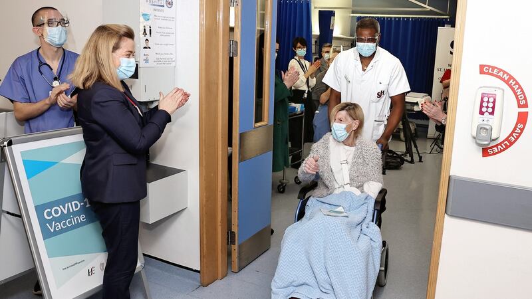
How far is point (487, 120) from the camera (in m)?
1.855
